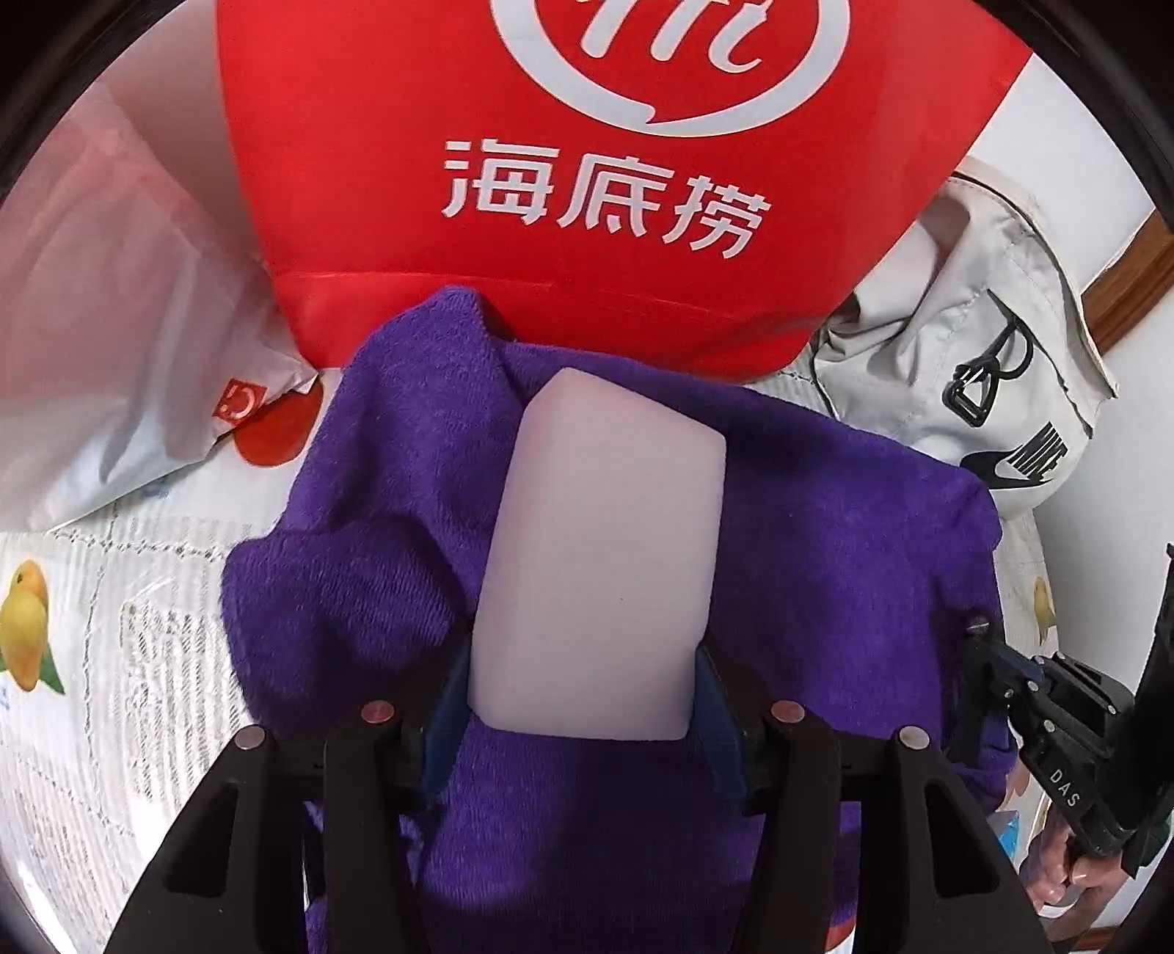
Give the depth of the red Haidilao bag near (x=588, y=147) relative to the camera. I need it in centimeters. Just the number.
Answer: 9.0
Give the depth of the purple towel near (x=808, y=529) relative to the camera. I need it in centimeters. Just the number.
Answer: 18.5
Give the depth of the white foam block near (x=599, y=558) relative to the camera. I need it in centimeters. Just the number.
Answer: 9.4
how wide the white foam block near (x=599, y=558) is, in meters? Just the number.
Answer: 0.053
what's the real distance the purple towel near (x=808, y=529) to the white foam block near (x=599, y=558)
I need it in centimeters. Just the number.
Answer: 13.4
